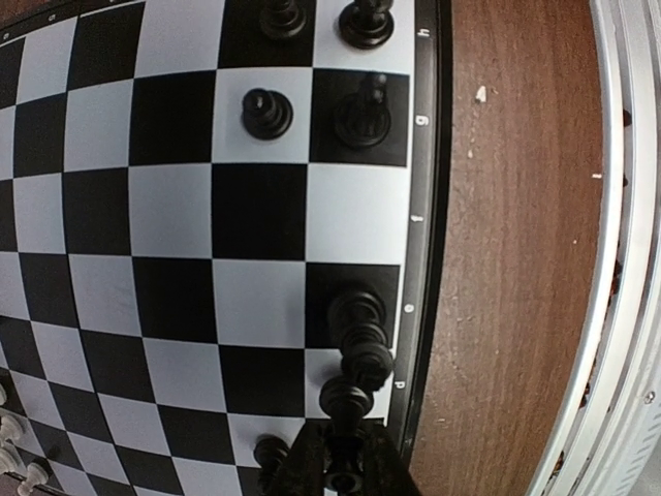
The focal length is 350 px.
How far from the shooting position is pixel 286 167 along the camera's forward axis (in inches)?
4.16

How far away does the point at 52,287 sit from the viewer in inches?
4.33

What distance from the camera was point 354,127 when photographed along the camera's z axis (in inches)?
3.66

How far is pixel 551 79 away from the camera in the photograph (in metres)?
0.117

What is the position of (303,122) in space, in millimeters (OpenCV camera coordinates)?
(-11, -42, 103)

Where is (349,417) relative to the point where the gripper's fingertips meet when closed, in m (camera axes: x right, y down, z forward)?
(0.002, -0.005, 0.003)

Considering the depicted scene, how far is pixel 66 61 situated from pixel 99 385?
0.444ft

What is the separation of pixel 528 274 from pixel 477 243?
0.030 meters

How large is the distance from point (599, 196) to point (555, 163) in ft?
0.105

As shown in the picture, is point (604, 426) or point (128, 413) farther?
point (604, 426)

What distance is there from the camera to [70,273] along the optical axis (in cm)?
10.9

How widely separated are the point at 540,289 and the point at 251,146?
13.2 centimetres

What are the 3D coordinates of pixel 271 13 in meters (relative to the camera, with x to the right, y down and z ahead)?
(-0.021, -0.073, 0.086)

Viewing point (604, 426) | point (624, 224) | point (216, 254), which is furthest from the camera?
point (604, 426)

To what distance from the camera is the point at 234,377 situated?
4.76 inches

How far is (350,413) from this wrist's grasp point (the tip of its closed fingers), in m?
0.008

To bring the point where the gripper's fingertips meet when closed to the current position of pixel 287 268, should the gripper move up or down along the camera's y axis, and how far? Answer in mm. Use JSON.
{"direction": "up", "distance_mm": 50}

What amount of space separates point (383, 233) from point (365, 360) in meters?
0.048

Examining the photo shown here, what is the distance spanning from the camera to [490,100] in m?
0.119

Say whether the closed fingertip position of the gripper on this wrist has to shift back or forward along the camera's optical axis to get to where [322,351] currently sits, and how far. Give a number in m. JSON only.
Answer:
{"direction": "forward", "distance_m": 0.027}

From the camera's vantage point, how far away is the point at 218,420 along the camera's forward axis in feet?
0.412

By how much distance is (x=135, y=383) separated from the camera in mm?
121

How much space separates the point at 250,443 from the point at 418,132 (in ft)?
0.446

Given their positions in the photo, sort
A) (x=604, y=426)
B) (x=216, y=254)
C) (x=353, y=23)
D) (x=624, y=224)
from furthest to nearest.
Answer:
(x=604, y=426)
(x=624, y=224)
(x=216, y=254)
(x=353, y=23)

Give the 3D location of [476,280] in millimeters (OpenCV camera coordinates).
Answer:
(56, 9, 135)

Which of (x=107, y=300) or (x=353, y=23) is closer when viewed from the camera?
(x=353, y=23)

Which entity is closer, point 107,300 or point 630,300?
point 107,300
